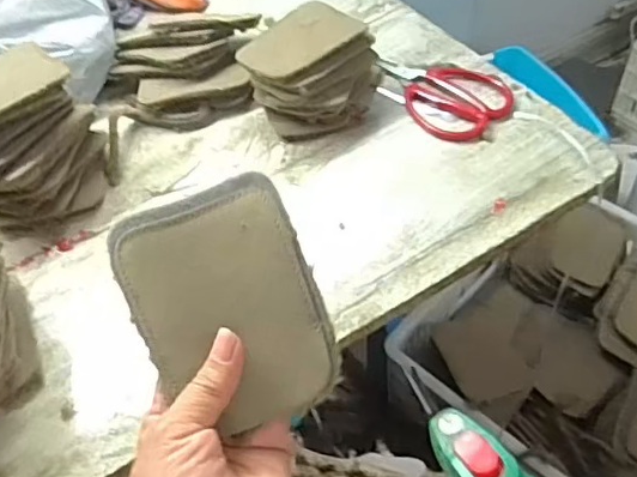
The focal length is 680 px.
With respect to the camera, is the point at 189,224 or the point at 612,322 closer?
the point at 189,224

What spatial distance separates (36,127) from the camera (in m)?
0.575

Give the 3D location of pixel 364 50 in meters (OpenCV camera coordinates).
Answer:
(0.045, -0.185, 0.665)

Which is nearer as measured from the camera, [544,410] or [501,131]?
[501,131]

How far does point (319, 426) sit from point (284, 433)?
0.667 m

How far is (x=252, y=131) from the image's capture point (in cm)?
68.8

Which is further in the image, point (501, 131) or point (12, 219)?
point (501, 131)

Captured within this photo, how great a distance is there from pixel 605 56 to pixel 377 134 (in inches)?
46.60

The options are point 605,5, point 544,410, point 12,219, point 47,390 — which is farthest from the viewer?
point 605,5

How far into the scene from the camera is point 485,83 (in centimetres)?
70.3

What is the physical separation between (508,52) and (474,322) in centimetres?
59.4

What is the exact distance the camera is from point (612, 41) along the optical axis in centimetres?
161.4

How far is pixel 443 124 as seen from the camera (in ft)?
2.209

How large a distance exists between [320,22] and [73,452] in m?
0.443

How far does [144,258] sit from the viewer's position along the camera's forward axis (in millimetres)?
355

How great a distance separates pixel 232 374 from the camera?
33.0cm

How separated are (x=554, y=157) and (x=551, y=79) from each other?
66.4cm

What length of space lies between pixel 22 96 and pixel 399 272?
1.136 ft

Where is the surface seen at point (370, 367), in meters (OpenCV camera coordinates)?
(0.080, 0.197, 1.064)

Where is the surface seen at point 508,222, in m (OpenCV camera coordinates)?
(0.161, -0.014, 0.580)

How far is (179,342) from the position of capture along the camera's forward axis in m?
0.342

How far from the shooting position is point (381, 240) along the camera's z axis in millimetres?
584

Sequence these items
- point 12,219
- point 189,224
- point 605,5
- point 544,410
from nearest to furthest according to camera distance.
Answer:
point 189,224
point 12,219
point 544,410
point 605,5
